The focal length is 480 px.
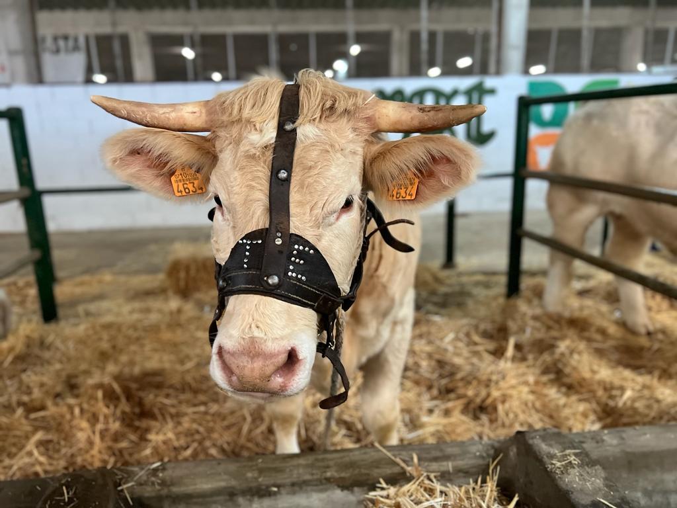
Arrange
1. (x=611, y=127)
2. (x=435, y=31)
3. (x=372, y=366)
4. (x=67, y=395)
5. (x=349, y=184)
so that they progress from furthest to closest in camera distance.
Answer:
1. (x=435, y=31)
2. (x=611, y=127)
3. (x=67, y=395)
4. (x=372, y=366)
5. (x=349, y=184)

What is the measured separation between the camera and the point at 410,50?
8.80 meters

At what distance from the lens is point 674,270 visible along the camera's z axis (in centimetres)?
470

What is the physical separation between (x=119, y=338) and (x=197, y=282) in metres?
1.16

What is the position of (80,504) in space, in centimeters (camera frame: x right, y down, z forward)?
(-65, 63, 122)

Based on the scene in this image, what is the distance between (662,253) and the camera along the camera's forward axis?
5.36m

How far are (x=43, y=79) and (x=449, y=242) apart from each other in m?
7.00

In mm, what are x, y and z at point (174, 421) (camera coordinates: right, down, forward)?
(-826, 839, 2424)

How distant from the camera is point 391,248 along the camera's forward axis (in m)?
1.84

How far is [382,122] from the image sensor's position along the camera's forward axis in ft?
4.29

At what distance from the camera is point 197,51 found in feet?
26.6

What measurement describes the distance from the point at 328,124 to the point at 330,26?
8.25 m

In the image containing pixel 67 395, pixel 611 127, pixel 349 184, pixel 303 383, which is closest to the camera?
pixel 303 383

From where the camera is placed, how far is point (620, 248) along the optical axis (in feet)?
11.7

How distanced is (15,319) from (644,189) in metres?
4.45

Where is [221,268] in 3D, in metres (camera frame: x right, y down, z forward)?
(-0.30, 0.04, 1.23)

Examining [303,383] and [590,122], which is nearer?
[303,383]

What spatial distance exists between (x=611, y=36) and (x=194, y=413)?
9894 millimetres

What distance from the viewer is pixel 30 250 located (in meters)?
3.60

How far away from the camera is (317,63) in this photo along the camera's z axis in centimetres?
872

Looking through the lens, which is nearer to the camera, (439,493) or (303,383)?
(303,383)

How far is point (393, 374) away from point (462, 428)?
1.83ft

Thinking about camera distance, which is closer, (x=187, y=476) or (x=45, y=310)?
(x=187, y=476)
